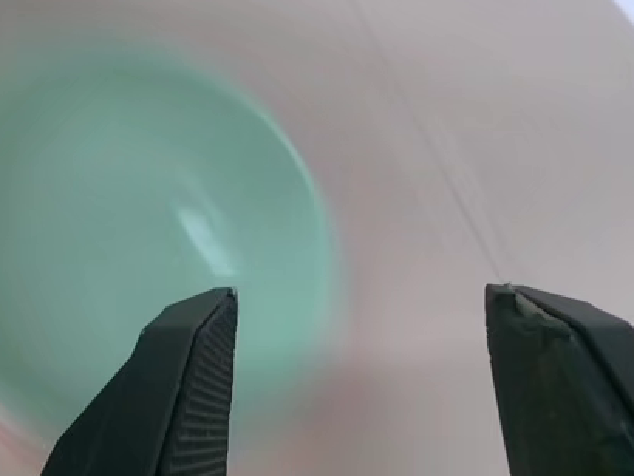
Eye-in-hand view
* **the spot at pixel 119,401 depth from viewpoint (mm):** 67
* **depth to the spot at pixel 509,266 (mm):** 359
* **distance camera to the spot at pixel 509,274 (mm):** 354
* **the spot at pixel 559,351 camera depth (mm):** 73
